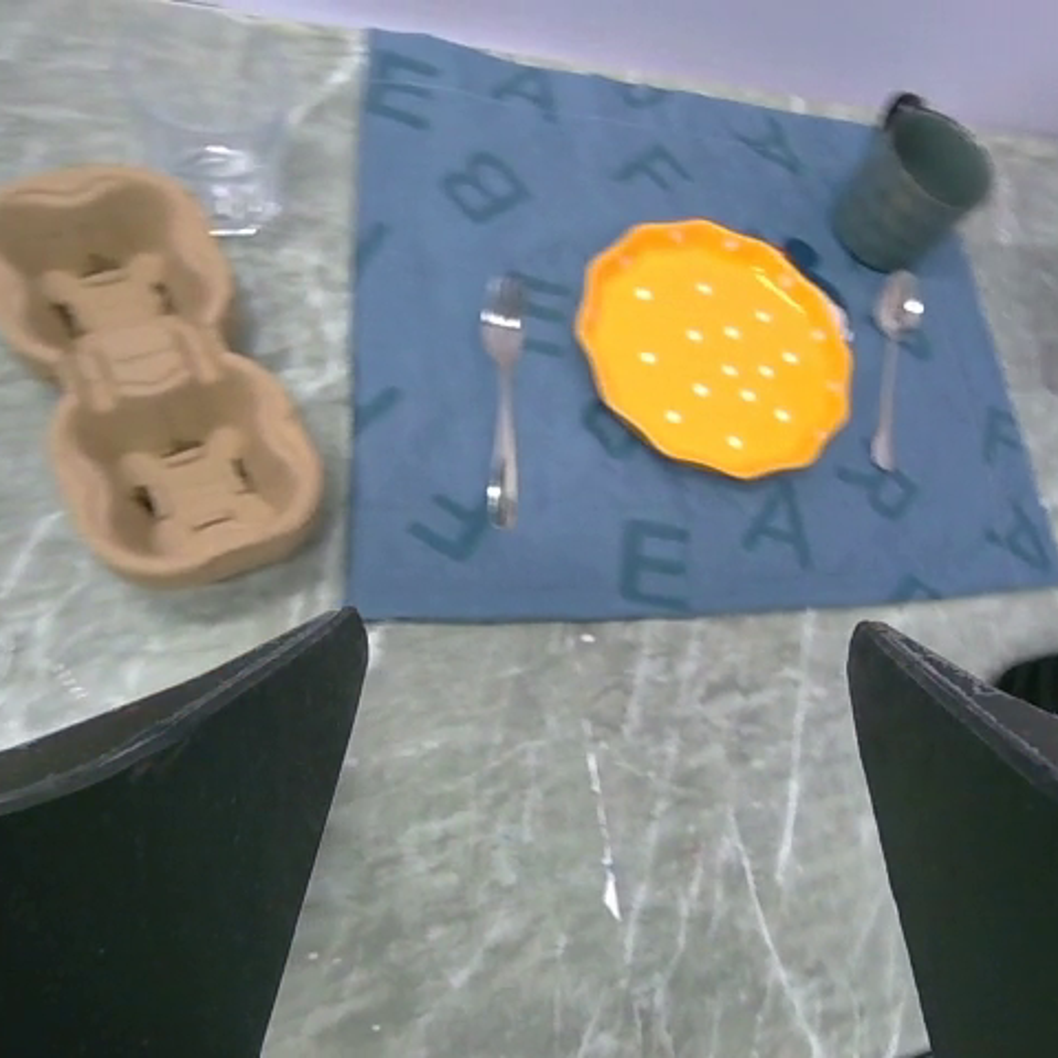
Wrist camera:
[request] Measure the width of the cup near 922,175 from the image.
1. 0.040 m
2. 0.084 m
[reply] 2.
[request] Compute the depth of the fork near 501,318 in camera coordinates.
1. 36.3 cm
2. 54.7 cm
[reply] 2.
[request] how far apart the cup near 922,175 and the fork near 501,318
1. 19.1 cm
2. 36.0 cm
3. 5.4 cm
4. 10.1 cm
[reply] 2.
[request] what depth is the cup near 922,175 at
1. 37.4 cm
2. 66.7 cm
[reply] 2.
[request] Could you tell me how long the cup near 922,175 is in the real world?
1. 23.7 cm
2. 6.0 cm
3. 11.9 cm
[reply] 3.
